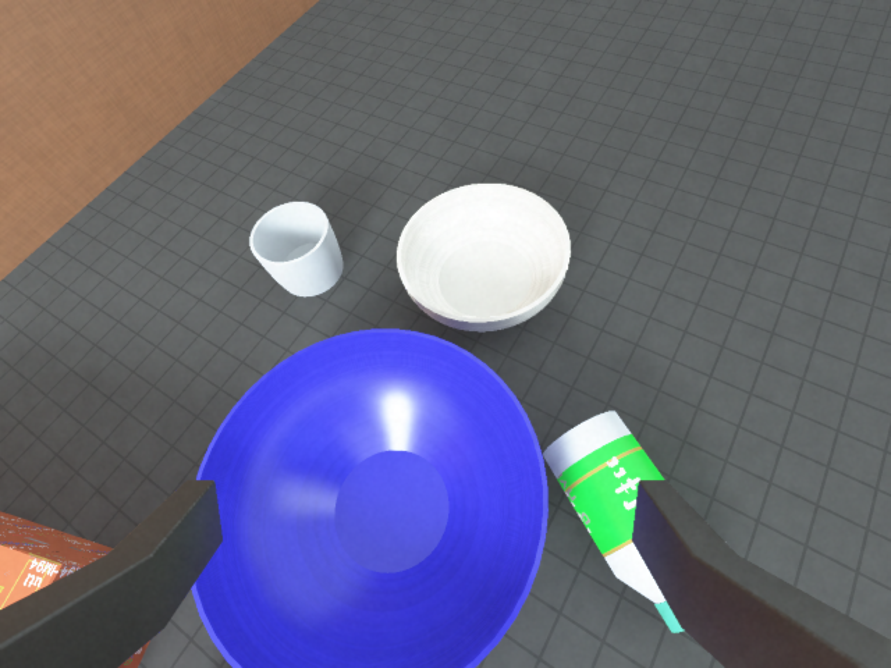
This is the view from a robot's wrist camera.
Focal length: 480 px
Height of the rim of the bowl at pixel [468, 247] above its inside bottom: 36 mm
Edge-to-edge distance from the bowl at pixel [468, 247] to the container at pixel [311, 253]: 52 mm
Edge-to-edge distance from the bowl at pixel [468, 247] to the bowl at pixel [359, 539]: 32 mm
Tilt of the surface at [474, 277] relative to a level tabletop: 0°
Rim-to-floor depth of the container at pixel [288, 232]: 42 mm
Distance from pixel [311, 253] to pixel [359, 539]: 190 mm
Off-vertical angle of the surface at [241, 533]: 38°
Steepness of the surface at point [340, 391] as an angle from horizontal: 49°
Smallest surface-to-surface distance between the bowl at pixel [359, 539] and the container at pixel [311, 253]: 83 mm
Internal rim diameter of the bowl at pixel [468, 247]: 113 mm
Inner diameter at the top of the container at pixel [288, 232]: 54 mm
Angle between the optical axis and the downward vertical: 29°
